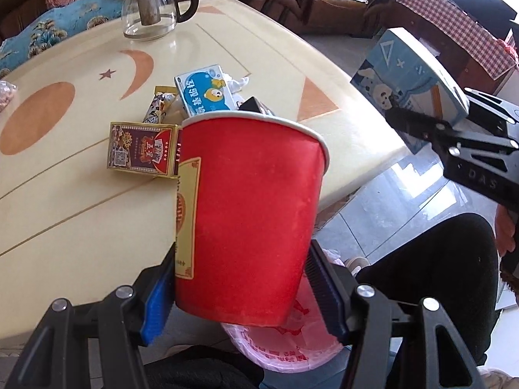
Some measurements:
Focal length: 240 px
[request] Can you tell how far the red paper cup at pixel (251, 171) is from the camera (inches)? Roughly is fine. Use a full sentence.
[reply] The red paper cup at pixel (251, 171) appears at a camera distance of 3 in.
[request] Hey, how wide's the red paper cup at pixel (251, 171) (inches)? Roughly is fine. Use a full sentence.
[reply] The true width of the red paper cup at pixel (251, 171) is 2 in.
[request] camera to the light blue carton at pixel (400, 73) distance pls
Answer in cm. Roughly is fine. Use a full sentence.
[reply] From the viewpoint of this photo, the light blue carton at pixel (400, 73) is 13 cm away.
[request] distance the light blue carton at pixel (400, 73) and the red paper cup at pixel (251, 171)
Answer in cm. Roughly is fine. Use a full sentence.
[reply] The estimated distance from the red paper cup at pixel (251, 171) to the light blue carton at pixel (400, 73) is 14 cm.
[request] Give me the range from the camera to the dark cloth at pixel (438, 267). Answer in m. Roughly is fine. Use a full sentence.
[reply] Relative to the camera, the dark cloth at pixel (438, 267) sits at a depth of 0.29 m.
